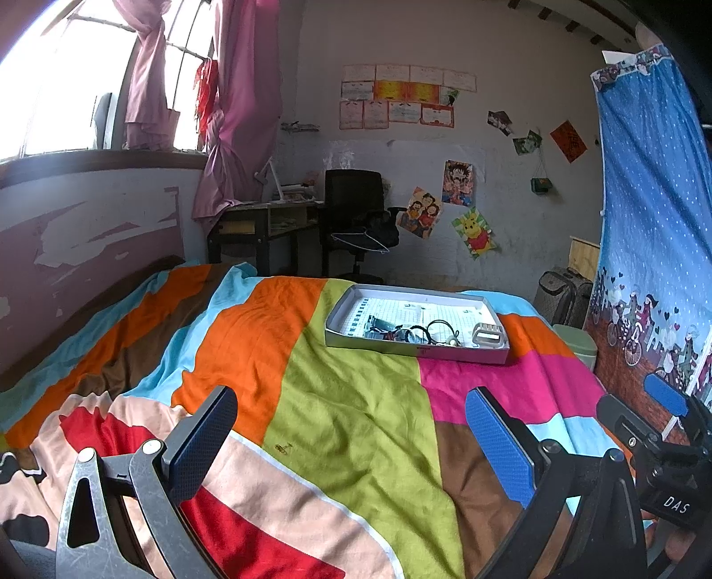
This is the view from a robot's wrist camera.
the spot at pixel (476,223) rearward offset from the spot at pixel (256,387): 1.69 m
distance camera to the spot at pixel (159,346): 0.57 m
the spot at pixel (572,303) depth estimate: 1.07 m
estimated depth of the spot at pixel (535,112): 1.52 m
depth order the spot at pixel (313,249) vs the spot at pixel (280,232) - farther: The spot at pixel (313,249)
